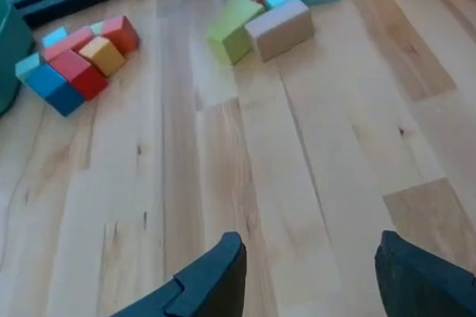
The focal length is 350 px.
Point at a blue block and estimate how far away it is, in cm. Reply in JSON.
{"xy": [49, 84], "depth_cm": 37.5}
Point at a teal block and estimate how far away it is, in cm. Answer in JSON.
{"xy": [27, 65], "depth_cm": 40.5}
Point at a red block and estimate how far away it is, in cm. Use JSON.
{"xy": [71, 65], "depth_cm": 38.5}
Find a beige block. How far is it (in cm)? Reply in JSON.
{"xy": [282, 28], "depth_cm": 33.5}
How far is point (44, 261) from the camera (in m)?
0.29
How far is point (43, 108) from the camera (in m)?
0.41
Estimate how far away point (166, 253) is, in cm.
26.3
